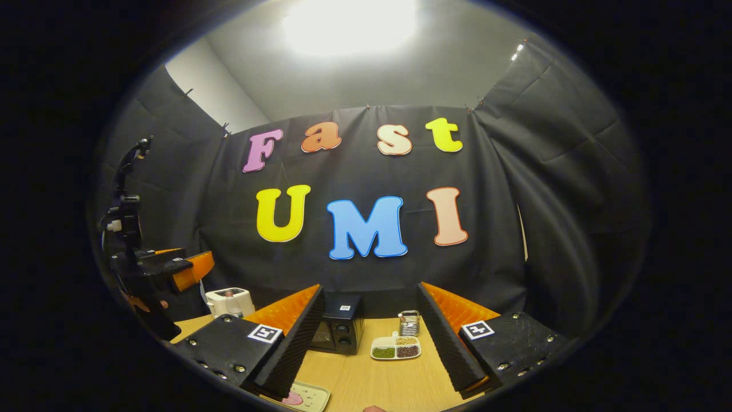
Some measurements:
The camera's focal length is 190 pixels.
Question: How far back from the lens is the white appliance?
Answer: 426 millimeters

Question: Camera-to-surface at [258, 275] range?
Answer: 779 millimeters

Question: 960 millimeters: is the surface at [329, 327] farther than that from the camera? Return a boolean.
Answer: false

